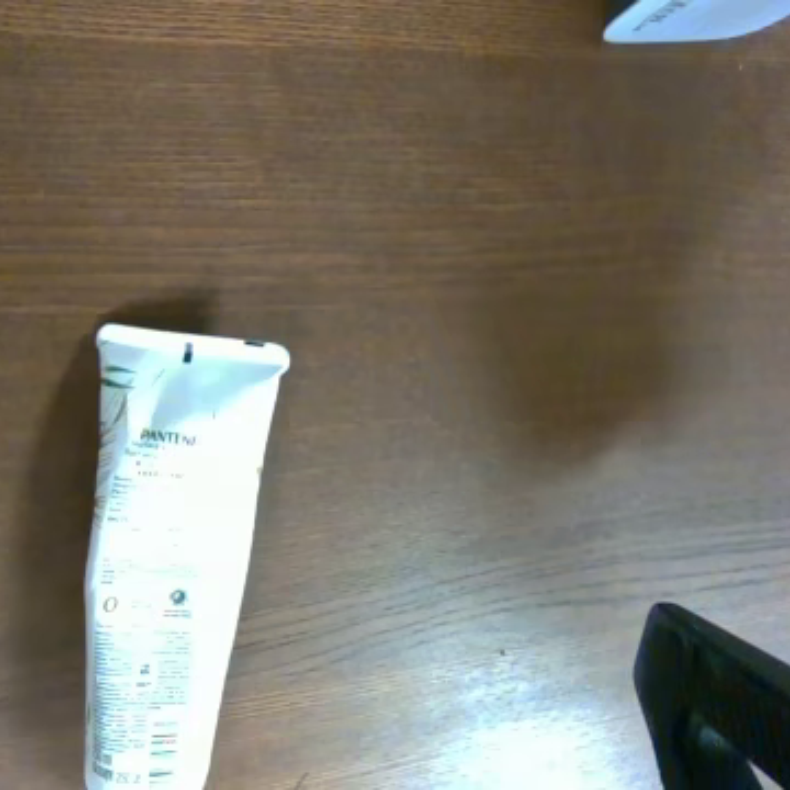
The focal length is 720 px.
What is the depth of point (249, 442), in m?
0.272
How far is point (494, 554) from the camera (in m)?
0.349
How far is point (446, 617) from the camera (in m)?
0.348
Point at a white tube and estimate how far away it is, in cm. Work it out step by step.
Position in the image: (189, 387)
Edges: (89, 556), (247, 563)
Size in pixels = √((247 − 89)² + (563 − 556)²) = 158 px
Physical size ≈ 6.1 cm
Distance from the camera = focal length × physical size / size in pixels = 720 × 6.1 / 158 = 27.8 cm
